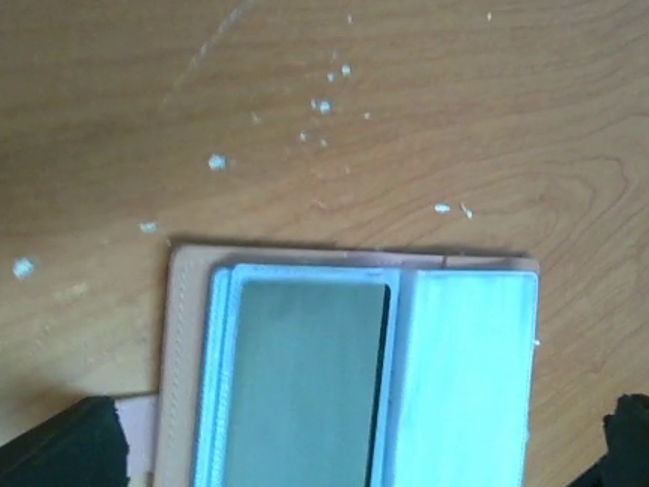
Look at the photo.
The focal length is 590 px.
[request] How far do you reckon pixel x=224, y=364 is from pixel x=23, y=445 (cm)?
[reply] approximately 9.3 cm
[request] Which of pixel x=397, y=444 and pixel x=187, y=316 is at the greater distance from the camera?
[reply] pixel x=397, y=444
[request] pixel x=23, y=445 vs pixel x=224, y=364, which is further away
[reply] pixel x=224, y=364
